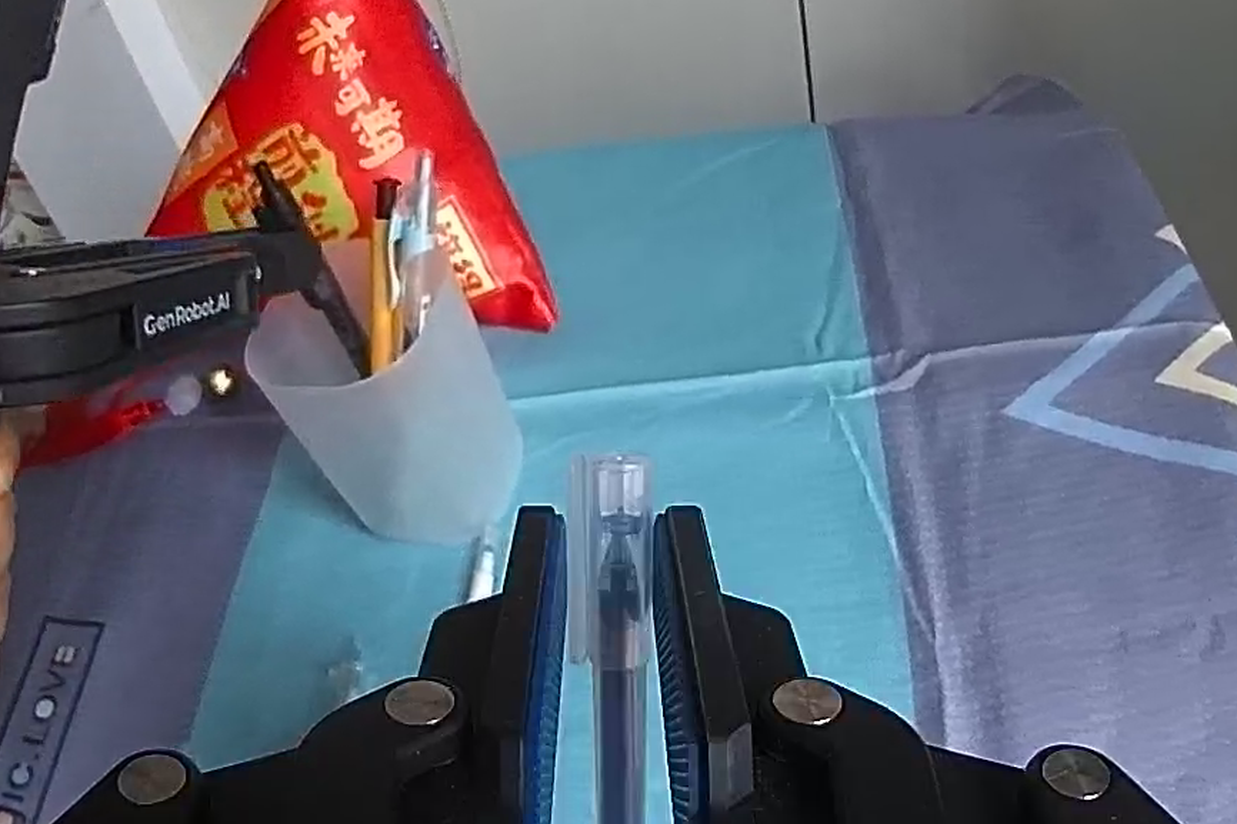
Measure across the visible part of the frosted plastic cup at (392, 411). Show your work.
Real size ≈ 7.0 cm
Opposite edges: (303, 448), (494, 371)
Size in the image = √((494 - 303)² + (448 - 371)²) = 206 px
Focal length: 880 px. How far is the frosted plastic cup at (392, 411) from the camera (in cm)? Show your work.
Distance from the camera = focal length · real size / size in the image = 880 · 7.0 / 206 = 29.9 cm
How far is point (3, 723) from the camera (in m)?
0.28
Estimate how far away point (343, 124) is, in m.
0.34
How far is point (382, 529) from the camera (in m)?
0.32
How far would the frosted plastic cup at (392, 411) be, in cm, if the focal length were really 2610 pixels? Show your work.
Distance from the camera = focal length · real size / size in the image = 2610 · 7.0 / 206 = 88.7 cm
